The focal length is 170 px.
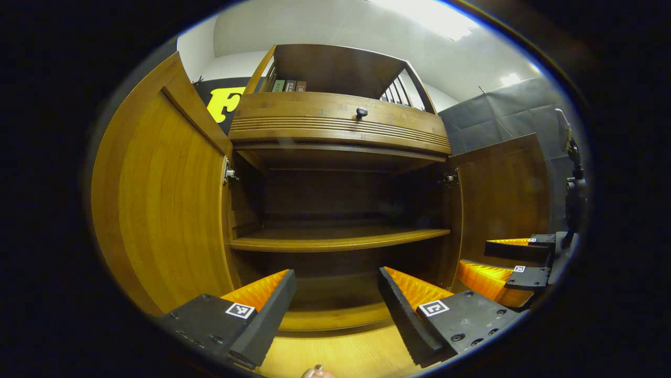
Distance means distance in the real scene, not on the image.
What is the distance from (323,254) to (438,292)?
61.2cm

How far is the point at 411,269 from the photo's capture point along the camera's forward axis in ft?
1.757

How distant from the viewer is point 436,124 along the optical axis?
393 mm

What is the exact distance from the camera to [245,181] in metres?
0.401

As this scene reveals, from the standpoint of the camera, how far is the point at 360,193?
68.8 cm

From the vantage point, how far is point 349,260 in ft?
2.142

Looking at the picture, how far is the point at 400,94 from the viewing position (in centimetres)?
62.8

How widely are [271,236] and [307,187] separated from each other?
12.42 inches

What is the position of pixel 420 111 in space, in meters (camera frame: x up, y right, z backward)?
(0.265, 0.252, -0.393)

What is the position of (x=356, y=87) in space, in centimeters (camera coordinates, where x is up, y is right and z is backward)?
(62.2, 11.6, -72.6)

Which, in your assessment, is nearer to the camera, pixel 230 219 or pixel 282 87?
pixel 230 219

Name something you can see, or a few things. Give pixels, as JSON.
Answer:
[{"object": "bright light panel", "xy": [419, 13]}, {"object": "pale wood-grain floor", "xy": [341, 352]}]

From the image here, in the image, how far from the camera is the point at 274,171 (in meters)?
0.640

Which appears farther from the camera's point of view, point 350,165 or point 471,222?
point 350,165

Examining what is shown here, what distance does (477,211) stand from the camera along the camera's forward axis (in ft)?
1.003

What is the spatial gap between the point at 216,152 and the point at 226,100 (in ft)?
2.535

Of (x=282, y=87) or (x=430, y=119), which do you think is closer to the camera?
(x=430, y=119)

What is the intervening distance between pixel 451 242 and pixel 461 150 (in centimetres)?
99.0
